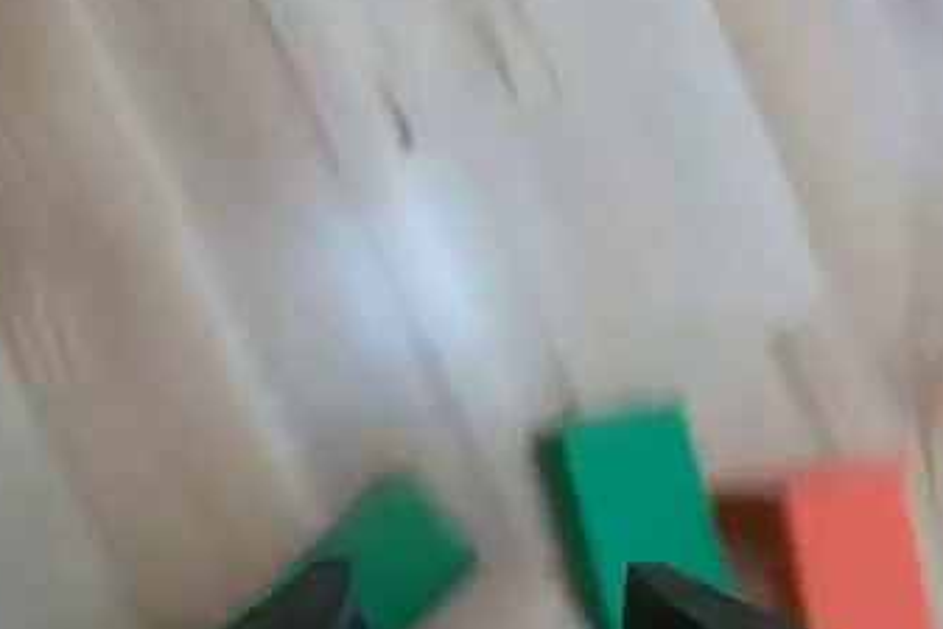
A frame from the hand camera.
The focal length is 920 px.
If the green block at pixel x=619, y=465 and the orange block at pixel x=818, y=524 were packed into a tray keeping their left-to-right order from the photo, which end would the green block at pixel x=619, y=465 go in, right or left?
left
To lose sight of the orange block at pixel x=818, y=524 as quickly as possible by panning, which way should the camera go, right or left?
left
